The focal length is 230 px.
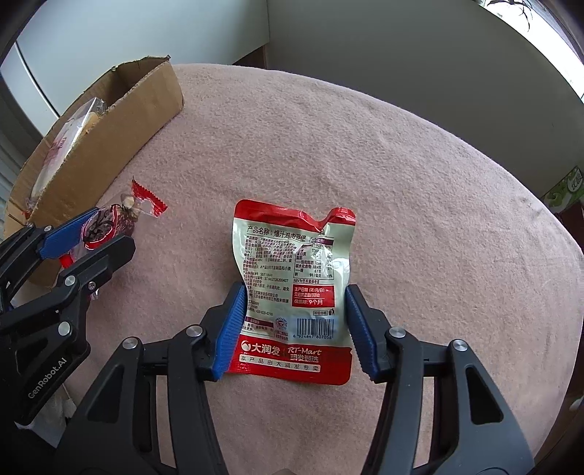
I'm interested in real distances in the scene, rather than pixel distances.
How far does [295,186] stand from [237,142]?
0.066 m

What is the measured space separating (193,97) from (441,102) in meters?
0.629

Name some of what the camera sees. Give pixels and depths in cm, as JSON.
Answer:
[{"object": "red-and-silver RT-Mart pouch", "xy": [296, 270], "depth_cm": 11.2}, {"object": "pink-blanketed bench", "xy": [365, 146], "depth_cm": 16.7}]

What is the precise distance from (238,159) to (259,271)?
93 mm

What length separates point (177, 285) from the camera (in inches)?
4.97

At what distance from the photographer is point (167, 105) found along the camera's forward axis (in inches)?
6.89

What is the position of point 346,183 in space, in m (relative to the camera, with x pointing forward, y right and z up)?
(0.153, 0.038, 0.033)

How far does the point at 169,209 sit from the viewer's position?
0.488 ft

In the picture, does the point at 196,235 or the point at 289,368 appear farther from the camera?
the point at 196,235

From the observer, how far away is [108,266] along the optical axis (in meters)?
0.088

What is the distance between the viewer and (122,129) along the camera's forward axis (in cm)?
14.1

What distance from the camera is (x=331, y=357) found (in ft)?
0.335

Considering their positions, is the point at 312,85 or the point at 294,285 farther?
the point at 312,85

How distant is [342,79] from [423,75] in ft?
0.820

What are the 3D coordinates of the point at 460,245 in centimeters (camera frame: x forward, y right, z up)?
(13.3, 12.4, -1.1)

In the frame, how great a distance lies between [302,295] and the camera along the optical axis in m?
0.109

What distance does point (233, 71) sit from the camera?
0.219 metres

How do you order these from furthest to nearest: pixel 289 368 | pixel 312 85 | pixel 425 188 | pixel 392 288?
pixel 312 85, pixel 425 188, pixel 392 288, pixel 289 368
